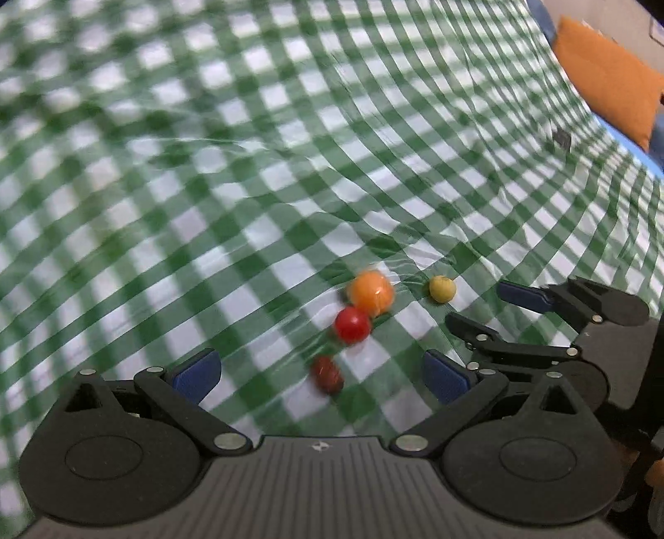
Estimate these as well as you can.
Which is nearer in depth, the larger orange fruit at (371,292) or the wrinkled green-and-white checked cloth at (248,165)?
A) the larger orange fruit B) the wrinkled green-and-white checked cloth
A
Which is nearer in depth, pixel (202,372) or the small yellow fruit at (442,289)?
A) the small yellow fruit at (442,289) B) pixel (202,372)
B
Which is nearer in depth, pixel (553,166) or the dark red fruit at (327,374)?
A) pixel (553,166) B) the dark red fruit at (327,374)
B
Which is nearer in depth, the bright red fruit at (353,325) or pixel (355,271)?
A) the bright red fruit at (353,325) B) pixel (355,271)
A
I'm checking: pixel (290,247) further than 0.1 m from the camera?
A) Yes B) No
A
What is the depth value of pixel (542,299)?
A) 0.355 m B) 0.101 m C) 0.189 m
C
